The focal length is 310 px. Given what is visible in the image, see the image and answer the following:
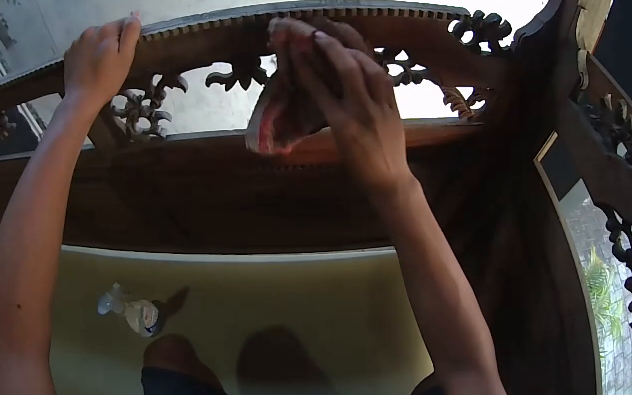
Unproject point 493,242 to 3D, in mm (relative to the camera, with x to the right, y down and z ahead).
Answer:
(344, 94, 519)

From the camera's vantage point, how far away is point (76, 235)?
29.23 inches

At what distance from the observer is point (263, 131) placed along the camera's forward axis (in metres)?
0.29

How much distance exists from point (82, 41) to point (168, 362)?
506 millimetres

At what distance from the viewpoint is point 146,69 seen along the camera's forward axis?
0.31m

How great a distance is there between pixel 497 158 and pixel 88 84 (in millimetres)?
619

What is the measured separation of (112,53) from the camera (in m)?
0.24

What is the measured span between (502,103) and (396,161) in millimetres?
252

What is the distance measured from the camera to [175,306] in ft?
2.58

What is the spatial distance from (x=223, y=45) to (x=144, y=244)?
0.64m

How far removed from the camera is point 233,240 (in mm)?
735

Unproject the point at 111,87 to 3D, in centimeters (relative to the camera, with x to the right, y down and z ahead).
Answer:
(-21.6, -11.3, 25.7)

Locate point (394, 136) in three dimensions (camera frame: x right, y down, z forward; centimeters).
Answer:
(8.3, -6.2, 31.0)

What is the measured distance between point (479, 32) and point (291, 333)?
79.8 cm

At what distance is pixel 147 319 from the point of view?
0.71m

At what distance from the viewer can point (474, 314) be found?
0.29 m

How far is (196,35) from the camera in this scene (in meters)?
0.28
